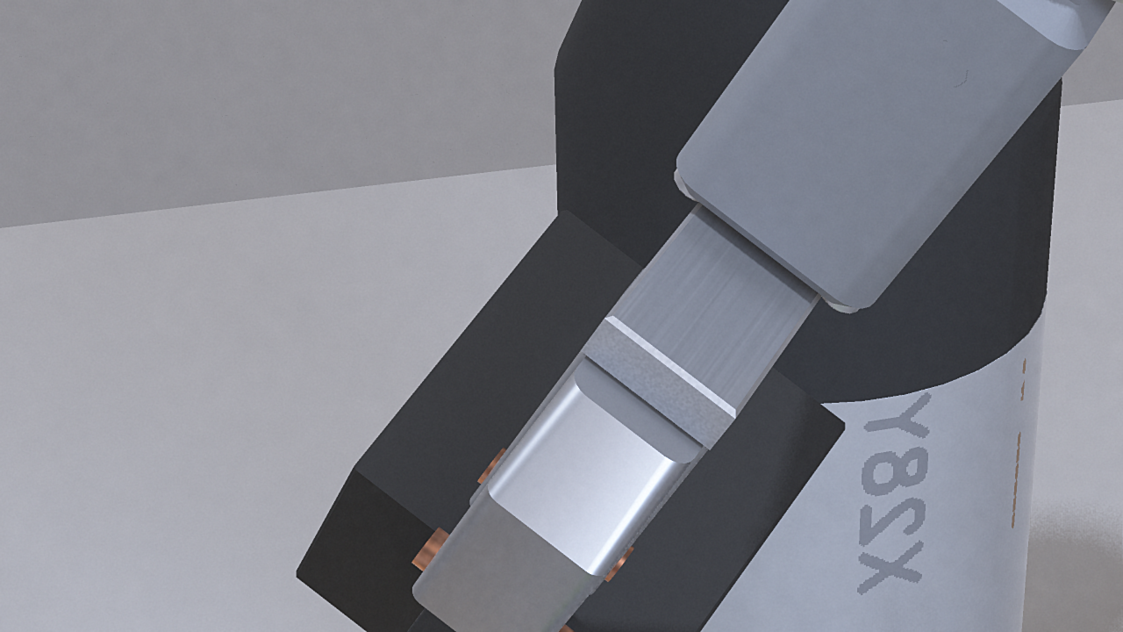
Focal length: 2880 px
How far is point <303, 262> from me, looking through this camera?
76.6 cm.
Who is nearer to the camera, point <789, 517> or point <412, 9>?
Point <789, 517>.
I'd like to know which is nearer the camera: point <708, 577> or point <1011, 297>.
Point <708, 577>.
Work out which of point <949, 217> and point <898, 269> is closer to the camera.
Point <898, 269>.
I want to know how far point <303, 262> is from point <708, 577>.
45.3 cm.
